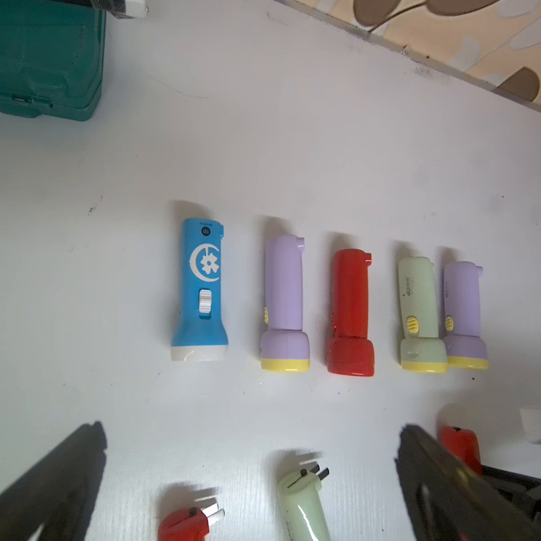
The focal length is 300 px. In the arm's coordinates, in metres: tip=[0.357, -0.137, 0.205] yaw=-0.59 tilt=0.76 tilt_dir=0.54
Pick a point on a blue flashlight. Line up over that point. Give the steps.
Blue flashlight: at (199, 342)
Going straight down, the gripper lands at: (170, 374)
Gap right in the image ≈ 0.014 m
Gap up in the image ≈ 0.026 m
Image right, in the arm's axes = (cos(yaw), sin(yaw)) = (cos(-0.59), sin(-0.59)) = (0.831, -0.556)
Image up, in the arm's axes = (-sin(yaw), cos(yaw)) = (0.556, 0.831)
Move = gap right × image right + gap up × image up = 0.014 × (0.831, -0.556) + 0.026 × (0.556, 0.831) = (0.026, 0.014) m
New position = tip + move = (0.357, -0.137) + (0.026, 0.014) = (0.383, -0.123) m
Distance to move = √(0.026² + 0.014²) = 0.030 m
Lined up before moving (within 0.02 m)? 0.030 ≥ 0.02, so no
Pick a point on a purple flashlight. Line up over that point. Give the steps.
Purple flashlight: at (283, 339)
Going straight down, the gripper lands at: (170, 374)
Gap right in the image ≈ 0.091 m
Gap up in the image ≈ 0.028 m
Image right, in the arm's axes = (cos(yaw), sin(yaw)) = (cos(-0.59), sin(-0.59)) = (0.831, -0.556)
Image up, in the arm's axes = (-sin(yaw), cos(yaw)) = (0.556, 0.831)
Move = gap right × image right + gap up × image up = 0.091 × (0.831, -0.556) + 0.028 × (0.556, 0.831) = (0.091, -0.027) m
New position = tip + move = (0.357, -0.137) + (0.091, -0.027) = (0.448, -0.164) m
Distance to move = √(0.091² + (-0.027)²) = 0.095 m
Lined up before moving (within 0.02 m)? 0.095 ≥ 0.02, so no
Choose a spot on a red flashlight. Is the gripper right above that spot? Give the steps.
Red flashlight: at (349, 348)
Going straight down, the gripper lands at: (170, 374)
Gap right in the image ≈ 0.163 m
Gap up in the image ≈ 0.020 m
Image right, in the arm's axes = (cos(yaw), sin(yaw)) = (cos(-0.59), sin(-0.59)) = (0.831, -0.556)
Image up, in the arm's axes = (-sin(yaw), cos(yaw)) = (0.556, 0.831)
Move = gap right × image right + gap up × image up = 0.163 × (0.831, -0.556) + 0.020 × (0.556, 0.831) = (0.147, -0.074) m
New position = tip + move = (0.357, -0.137) + (0.147, -0.074) = (0.504, -0.211) m
Distance to move = √(0.147² + (-0.074)²) = 0.165 m
Lined up (within 0.02 m)? 0.165 ≥ 0.02, so no
